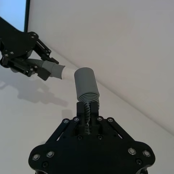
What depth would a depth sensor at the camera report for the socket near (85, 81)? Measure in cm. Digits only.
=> 17.3
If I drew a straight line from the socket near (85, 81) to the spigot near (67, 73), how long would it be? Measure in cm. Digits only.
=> 6.3
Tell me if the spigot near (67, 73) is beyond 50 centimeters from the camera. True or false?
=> false
